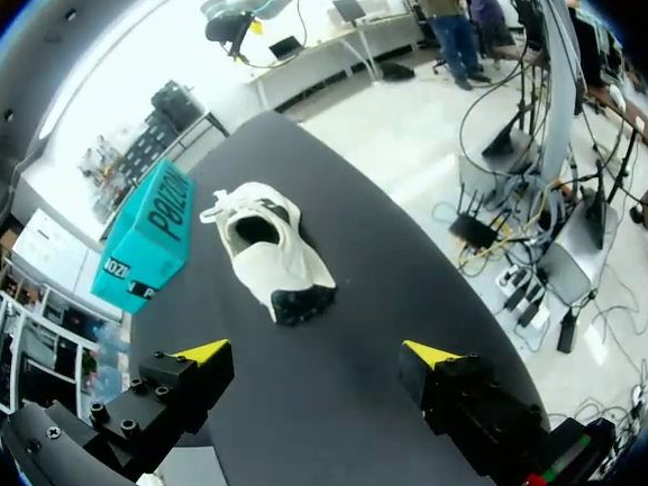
By my estimate, the spot at pixel [248, 318] is 0.3 meters from the camera.
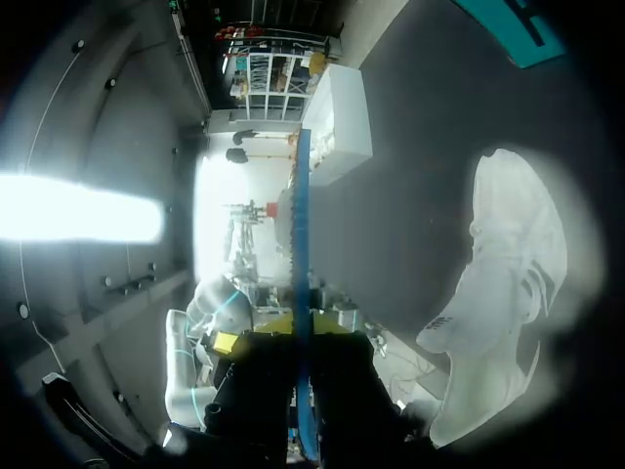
By my estimate, the spot at pixel [397, 100] is 0.3 meters from the camera.
